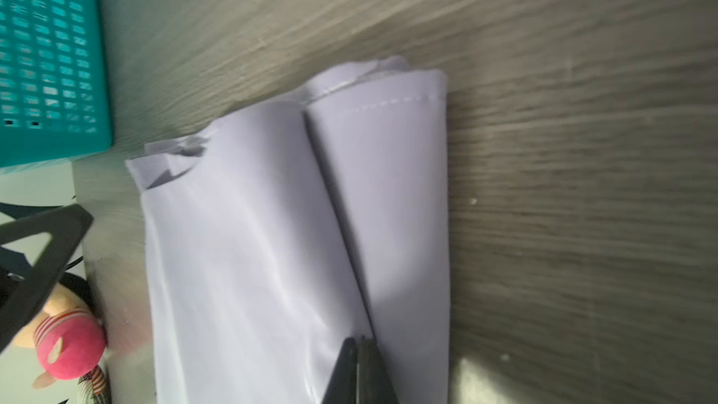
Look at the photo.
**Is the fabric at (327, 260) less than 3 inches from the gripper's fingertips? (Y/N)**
Y

